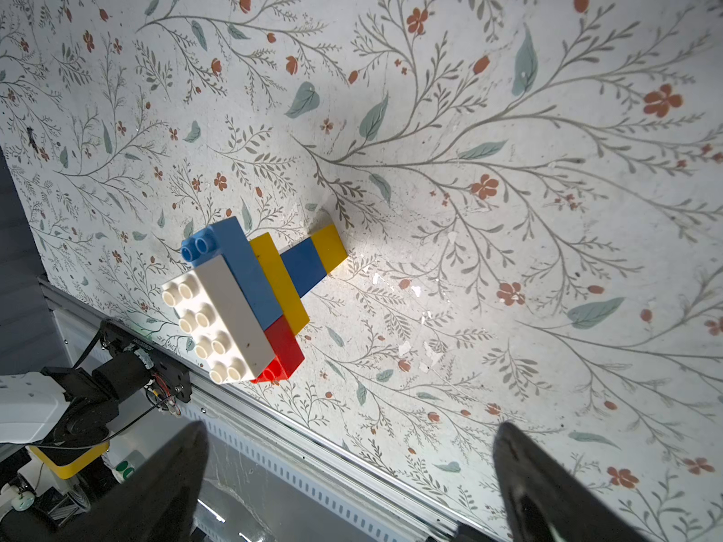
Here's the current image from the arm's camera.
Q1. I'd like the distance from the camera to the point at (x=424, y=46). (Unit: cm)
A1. The camera is separated from the point at (x=424, y=46) by 19.3 cm.

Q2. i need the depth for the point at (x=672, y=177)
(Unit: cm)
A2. Looking through the camera, the point at (x=672, y=177) is about 17.1 cm away.

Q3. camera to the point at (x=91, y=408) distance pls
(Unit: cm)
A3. The point at (x=91, y=408) sits 39.6 cm from the camera.

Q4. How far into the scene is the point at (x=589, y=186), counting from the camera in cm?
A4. The z-distance from the camera to the point at (x=589, y=186) is 18.6 cm.

